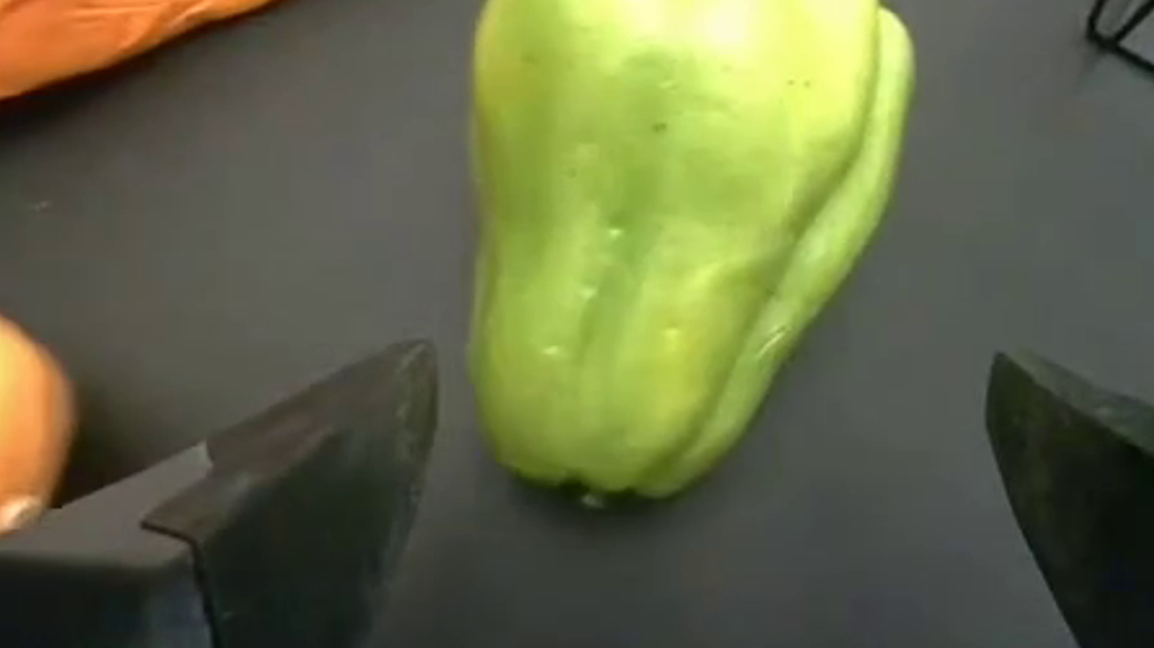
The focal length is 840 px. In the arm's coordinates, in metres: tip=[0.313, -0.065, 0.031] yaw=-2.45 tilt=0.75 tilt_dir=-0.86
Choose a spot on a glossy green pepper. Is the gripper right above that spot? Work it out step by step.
Glossy green pepper: at (680, 166)
Where the gripper would land: (723, 389)
Error right in the picture ≈ -0.007 m
Error up in the picture ≈ 0.026 m
Picture right, in the arm's axes = (cos(yaw), sin(yaw)) = (cos(-2.45), sin(-2.45)) = (-0.770, -0.638)
Picture up, in the arm's axes = (-sin(yaw), cos(yaw)) = (0.638, -0.770)
Move = error right · picture right + error up · picture up = -0.007 · (-0.770, -0.638) + 0.026 · (0.638, -0.770) = (0.022, -0.016) m
New position = tip + move = (0.313, -0.065) + (0.022, -0.016) = (0.335, -0.081) m
Length of the move = √(0.022² + (-0.016)²) = 0.027 m
Lined up (within 0.02 m)? 0.027 ≥ 0.02, so no
